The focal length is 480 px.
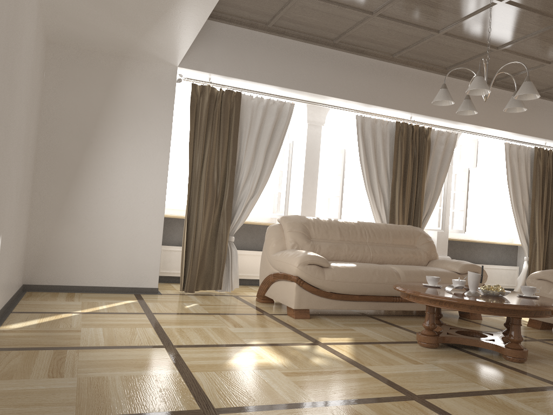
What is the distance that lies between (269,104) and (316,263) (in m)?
2.16

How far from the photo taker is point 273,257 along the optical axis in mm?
4537

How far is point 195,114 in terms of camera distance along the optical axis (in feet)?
16.7

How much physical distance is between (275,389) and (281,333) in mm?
1197

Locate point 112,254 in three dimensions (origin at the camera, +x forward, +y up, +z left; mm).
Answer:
(4616, -455, 1585)

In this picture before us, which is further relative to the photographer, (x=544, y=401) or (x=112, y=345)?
(x=112, y=345)

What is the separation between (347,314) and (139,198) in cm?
230

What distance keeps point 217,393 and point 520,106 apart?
305cm

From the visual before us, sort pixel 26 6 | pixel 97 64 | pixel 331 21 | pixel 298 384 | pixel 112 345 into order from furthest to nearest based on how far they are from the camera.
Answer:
pixel 331 21, pixel 97 64, pixel 26 6, pixel 112 345, pixel 298 384

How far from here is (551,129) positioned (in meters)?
6.81

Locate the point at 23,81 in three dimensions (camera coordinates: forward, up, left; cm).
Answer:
(324, 85, 171)

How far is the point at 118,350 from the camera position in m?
2.67

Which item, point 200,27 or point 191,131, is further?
point 191,131

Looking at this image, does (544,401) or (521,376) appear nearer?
(544,401)

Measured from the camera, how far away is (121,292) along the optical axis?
4638 mm

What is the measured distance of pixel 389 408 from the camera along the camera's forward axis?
2.11 metres

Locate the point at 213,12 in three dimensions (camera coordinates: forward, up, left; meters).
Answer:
(4.88, 1.99, 0.64)

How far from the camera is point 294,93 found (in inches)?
216

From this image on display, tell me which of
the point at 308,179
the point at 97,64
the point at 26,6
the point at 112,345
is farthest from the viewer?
the point at 308,179

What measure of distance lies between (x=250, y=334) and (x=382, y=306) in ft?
5.07

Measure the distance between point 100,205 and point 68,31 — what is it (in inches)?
61.6

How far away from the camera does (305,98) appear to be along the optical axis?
5.65 meters

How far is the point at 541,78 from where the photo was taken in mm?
6054
